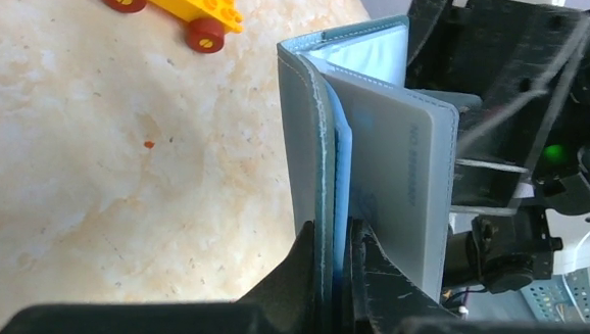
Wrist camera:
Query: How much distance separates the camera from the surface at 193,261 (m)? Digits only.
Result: 0.289
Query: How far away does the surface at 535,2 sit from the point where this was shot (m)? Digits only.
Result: 0.219
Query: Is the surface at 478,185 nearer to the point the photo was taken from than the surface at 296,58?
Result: No.
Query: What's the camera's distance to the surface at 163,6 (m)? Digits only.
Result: 0.322
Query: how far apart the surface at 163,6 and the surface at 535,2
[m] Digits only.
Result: 0.242
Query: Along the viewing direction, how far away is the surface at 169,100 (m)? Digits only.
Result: 0.315
